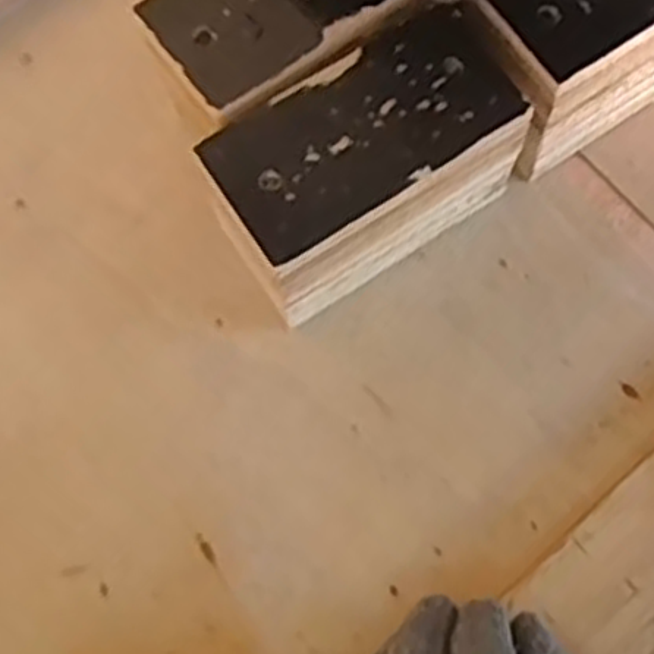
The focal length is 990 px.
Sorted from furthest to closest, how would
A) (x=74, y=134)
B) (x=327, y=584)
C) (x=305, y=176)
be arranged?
(x=74, y=134) > (x=327, y=584) > (x=305, y=176)

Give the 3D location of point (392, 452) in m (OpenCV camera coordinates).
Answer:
(0.028, 0.053, 0.423)

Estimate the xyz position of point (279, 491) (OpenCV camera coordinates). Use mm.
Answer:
(-19, 69, 419)

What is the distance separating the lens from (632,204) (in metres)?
0.45

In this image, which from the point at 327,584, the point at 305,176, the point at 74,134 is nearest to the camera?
the point at 305,176

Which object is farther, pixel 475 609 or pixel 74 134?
pixel 74 134

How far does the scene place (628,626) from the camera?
1.244 feet

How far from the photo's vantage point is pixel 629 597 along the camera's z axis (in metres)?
0.38

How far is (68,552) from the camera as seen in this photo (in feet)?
1.37

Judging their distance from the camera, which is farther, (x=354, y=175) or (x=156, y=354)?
(x=156, y=354)

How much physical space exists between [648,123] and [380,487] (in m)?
0.21

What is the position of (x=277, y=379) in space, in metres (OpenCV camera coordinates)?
(-0.021, 0.022, 0.435)

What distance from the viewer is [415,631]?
1.179ft

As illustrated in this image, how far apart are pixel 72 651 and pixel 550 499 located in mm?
203

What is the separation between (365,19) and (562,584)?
0.766ft

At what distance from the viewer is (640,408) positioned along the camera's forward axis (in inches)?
16.56

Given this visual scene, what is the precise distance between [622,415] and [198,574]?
0.622 feet

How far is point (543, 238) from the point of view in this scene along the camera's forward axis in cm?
44.7

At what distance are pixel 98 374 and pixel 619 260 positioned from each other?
9.31 inches

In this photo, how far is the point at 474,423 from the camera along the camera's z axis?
423mm

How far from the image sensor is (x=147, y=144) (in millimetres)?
466

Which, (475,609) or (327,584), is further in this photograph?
(327,584)

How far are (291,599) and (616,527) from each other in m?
0.13
